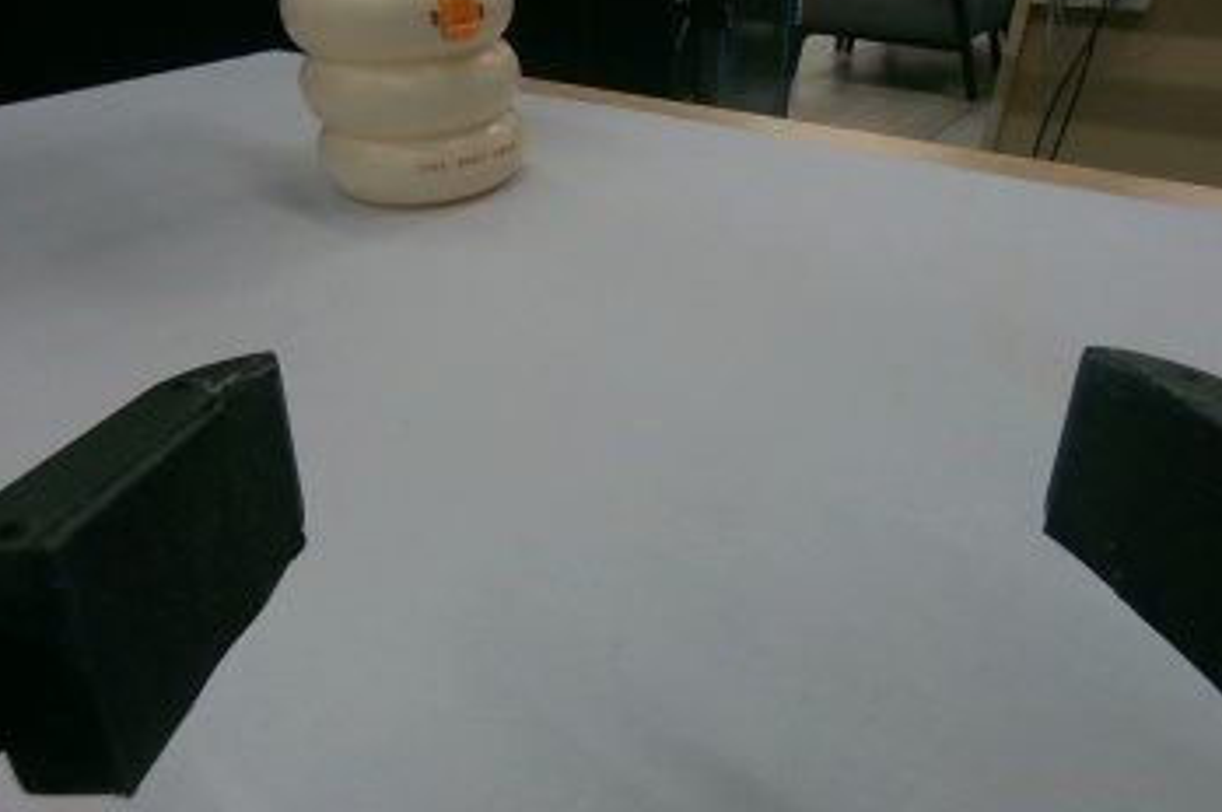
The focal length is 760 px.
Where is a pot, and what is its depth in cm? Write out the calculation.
Location: (411, 113)
Edge pixels: (302, 89), (512, 89)
Apparent size = 512 - 302 = 210 px
True size ≈ 9.6 cm
Depth = focal length * true size / apparent size = 760 * 9.6 / 210 = 34.7 cm
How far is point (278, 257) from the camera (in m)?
0.33
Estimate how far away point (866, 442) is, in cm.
21.4
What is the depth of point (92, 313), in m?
0.29
